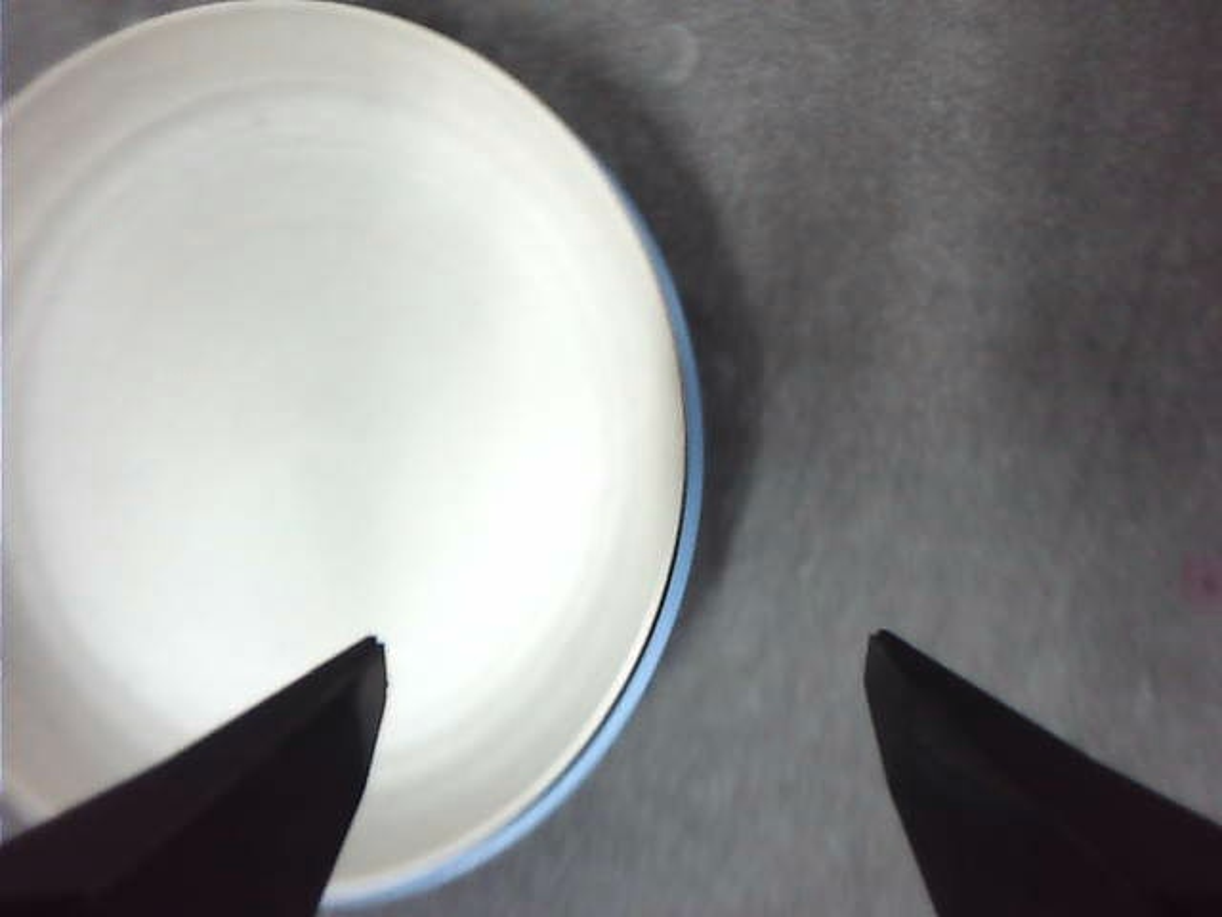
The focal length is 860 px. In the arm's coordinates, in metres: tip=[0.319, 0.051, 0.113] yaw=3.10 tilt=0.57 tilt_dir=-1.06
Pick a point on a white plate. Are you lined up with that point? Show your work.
White plate: at (346, 373)
Going straight down, the gripper lands at: (741, 618)
Offset right in the image ≈ -0.103 m
Offset up in the image ≈ 0.061 m
Image right, in the arm's axes = (cos(yaw), sin(yaw)) = (cos(3.10), sin(3.10)) = (-0.999, 0.042)
Image up, in the arm's axes = (-sin(yaw), cos(yaw)) = (-0.042, -0.999)
Move = offset right · image right + offset up · image up = -0.103 · (-0.999, 0.042) + 0.061 · (-0.042, -0.999) = (0.100, -0.065) m
Goal = tip + move = (0.319, 0.051) + (0.100, -0.065) = (0.419, -0.014) m
Distance to move = √(0.100² + (-0.065)²) = 0.119 m
Lined up (within 0.02 m)? 0.119 ≥ 0.02, so no
